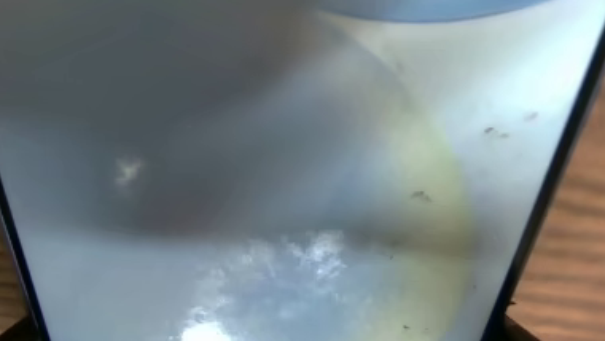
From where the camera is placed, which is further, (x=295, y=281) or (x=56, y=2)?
(x=295, y=281)

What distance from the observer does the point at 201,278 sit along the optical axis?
7.5 cm

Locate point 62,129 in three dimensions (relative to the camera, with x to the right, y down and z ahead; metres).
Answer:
(-0.029, -0.005, 0.059)

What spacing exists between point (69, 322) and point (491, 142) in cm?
6.7

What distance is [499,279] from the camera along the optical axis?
79 mm

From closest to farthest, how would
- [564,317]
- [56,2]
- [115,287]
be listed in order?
[56,2], [115,287], [564,317]

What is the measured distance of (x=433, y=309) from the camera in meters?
0.082

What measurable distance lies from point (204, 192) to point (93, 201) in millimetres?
15

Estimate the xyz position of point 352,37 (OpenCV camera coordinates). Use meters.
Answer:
(0.005, -0.014, 0.056)

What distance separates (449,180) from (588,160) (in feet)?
0.100

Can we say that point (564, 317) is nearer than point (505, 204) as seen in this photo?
No

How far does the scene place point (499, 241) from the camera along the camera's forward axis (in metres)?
0.074

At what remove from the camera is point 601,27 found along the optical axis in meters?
0.058

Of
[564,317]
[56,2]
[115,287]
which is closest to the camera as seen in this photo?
[56,2]

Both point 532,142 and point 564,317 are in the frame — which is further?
point 564,317

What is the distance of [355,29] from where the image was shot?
0.181 ft

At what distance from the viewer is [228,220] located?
0.069 m

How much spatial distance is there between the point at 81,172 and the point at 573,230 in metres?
0.080

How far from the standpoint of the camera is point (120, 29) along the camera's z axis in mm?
53

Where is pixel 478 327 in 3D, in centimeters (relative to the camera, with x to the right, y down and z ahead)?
(2.7, 2.5, 8.5)

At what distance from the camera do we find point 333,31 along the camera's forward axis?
5.5 cm

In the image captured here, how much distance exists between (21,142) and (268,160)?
0.030m

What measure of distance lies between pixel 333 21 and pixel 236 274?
0.039 m
